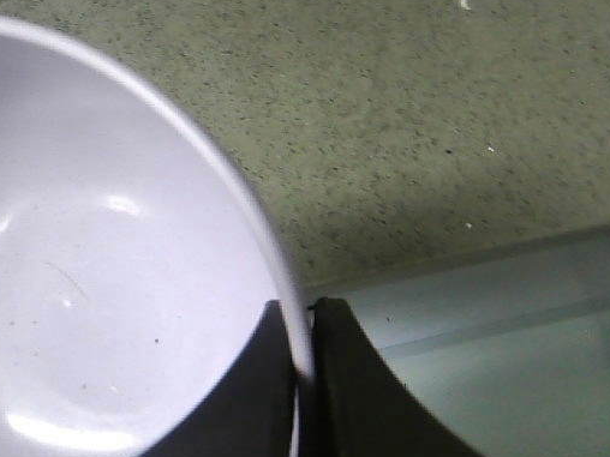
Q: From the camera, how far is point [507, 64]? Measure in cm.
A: 38.3 cm
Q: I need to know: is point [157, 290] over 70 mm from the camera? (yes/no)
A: yes
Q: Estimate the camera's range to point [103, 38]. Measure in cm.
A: 43.7 cm
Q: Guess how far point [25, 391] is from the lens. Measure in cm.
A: 16.4 cm
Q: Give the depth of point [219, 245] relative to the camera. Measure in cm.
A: 14.5 cm
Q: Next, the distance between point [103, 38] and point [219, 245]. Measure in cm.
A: 35.0 cm
